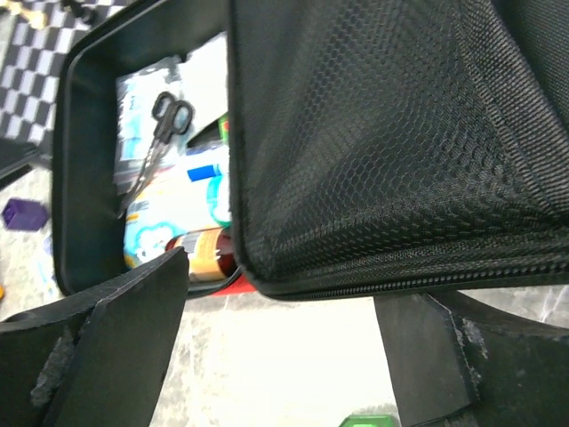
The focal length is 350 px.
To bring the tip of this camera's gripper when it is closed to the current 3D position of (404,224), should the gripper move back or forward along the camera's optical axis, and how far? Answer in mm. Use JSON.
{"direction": "back", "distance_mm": 45}

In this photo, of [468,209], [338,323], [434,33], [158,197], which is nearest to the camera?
[468,209]

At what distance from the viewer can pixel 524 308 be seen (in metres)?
0.217

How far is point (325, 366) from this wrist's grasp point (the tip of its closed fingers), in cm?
16.5

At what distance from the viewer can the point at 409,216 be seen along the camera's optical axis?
0.103m

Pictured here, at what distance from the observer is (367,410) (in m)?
0.255

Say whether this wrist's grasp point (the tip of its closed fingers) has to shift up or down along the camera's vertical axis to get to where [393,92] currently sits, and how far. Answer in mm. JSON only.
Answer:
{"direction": "up", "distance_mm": 60}

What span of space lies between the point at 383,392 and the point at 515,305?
0.356 ft

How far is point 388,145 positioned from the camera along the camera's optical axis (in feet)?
0.382

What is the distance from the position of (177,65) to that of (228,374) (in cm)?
30.7

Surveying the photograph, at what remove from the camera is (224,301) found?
32.9cm

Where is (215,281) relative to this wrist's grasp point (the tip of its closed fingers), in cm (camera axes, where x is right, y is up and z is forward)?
(-5.9, -4.1, 14.9)

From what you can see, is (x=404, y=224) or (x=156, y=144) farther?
(x=156, y=144)

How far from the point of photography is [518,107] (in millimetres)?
97

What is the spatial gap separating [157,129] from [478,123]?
1.037ft

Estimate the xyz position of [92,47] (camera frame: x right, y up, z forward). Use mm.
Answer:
(-197, 162, 341)

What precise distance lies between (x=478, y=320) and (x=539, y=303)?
185 millimetres

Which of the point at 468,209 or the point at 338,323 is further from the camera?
the point at 338,323

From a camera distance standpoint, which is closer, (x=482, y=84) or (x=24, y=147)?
(x=482, y=84)

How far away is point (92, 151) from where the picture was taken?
0.361m

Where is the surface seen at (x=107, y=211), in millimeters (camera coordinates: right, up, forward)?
(-196, 0, 370)

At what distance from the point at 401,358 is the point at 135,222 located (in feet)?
1.030

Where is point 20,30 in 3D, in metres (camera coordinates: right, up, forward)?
(-0.435, 0.290, 0.556)

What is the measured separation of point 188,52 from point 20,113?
13.77 inches

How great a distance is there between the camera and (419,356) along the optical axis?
0.092m

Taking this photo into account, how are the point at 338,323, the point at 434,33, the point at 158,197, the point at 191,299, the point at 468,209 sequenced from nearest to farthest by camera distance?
the point at 468,209
the point at 434,33
the point at 338,323
the point at 191,299
the point at 158,197

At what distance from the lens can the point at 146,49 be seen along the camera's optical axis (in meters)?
0.351
